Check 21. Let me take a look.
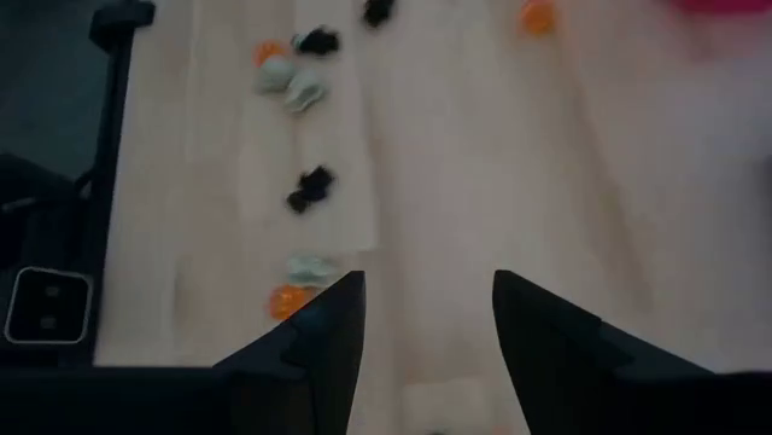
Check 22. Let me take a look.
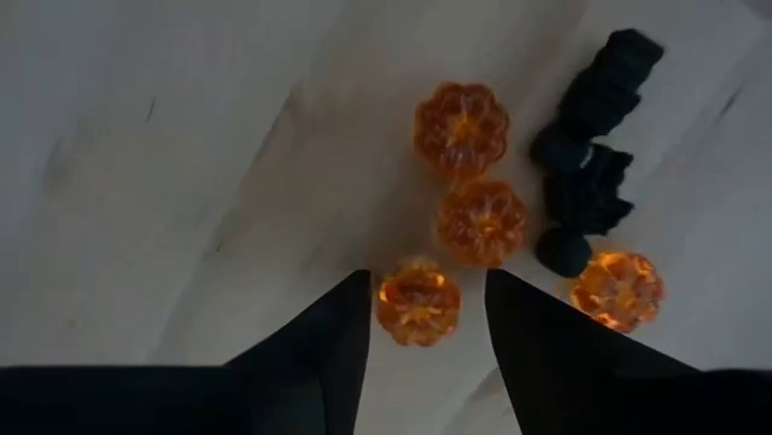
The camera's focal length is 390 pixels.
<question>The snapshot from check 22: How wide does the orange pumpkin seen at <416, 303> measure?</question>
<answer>About 2.2 cm, judging by the image.</answer>
